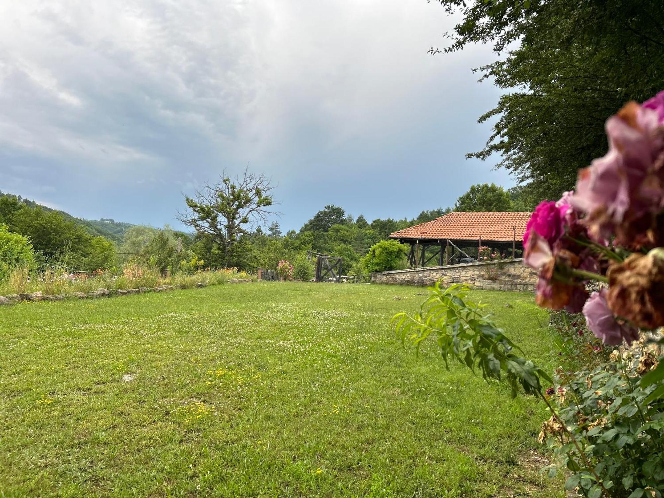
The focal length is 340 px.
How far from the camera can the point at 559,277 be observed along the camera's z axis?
20.6 inches

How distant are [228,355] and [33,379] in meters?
2.08

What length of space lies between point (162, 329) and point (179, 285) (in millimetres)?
7262

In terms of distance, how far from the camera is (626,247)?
534 mm

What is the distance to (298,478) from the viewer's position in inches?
92.1

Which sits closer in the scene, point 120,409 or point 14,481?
point 14,481

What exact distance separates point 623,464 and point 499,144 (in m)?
6.81

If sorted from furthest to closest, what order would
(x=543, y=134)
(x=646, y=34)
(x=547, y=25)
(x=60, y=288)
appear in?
1. (x=60, y=288)
2. (x=543, y=134)
3. (x=547, y=25)
4. (x=646, y=34)

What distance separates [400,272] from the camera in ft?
51.4

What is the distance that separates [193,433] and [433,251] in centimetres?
4287

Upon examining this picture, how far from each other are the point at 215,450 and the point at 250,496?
57 cm

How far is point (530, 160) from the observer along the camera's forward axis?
24.2 feet

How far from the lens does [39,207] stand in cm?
2738

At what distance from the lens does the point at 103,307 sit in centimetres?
793

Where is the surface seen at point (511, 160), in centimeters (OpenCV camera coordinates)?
(504, -249, 960)

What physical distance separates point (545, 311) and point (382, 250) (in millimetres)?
8935

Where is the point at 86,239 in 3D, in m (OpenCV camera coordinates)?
(-21.19, -0.82, 29.47)

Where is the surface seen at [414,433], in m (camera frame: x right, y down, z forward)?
(0.70, 1.56, 2.87)

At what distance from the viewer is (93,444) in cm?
264

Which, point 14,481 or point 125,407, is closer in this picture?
point 14,481

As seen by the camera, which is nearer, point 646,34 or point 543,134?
point 646,34

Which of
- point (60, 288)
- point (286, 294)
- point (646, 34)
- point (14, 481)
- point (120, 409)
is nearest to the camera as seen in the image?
point (14, 481)

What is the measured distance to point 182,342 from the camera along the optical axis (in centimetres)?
530
